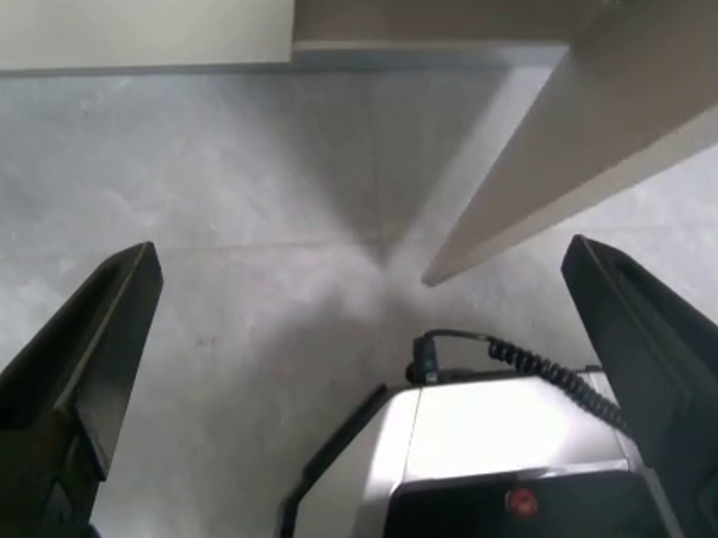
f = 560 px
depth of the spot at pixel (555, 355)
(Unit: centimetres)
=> 83.1
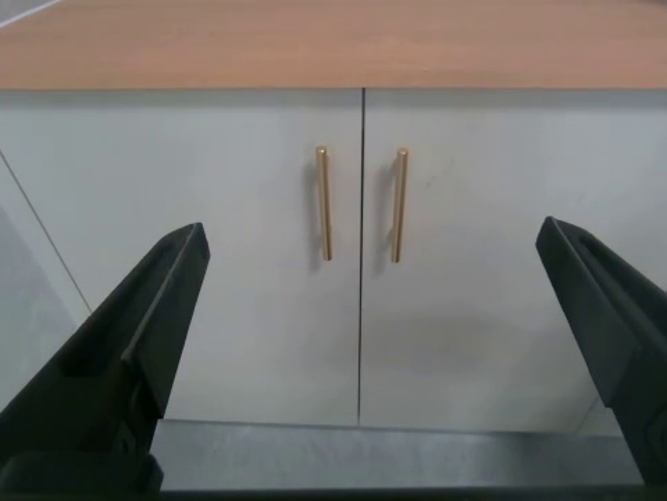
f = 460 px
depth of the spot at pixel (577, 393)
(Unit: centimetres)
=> 76.3
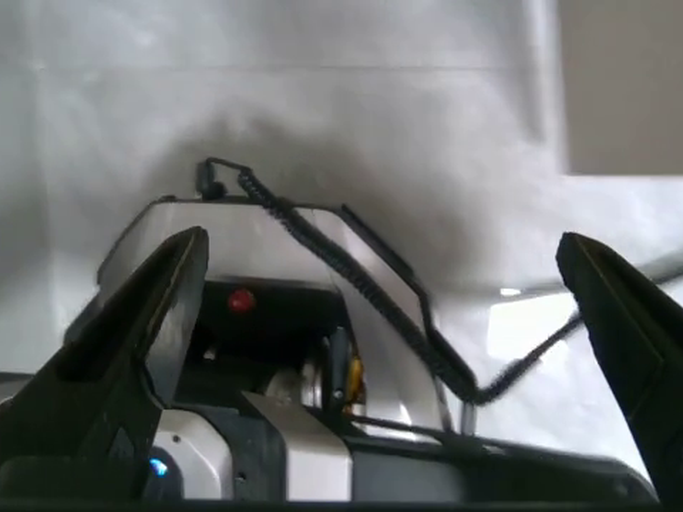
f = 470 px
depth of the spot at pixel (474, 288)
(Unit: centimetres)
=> 78.4
